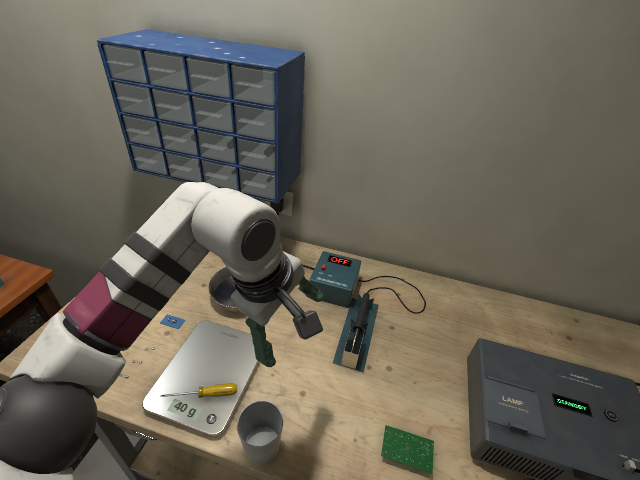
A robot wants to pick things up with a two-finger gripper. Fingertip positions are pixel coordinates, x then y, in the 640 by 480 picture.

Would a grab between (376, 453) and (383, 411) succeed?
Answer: No

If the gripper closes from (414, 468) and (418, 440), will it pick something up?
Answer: No

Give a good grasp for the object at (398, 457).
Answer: [[405, 474], [409, 430]]

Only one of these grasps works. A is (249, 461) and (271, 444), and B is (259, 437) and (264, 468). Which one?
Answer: B

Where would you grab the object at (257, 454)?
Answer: [[237, 458], [286, 442]]

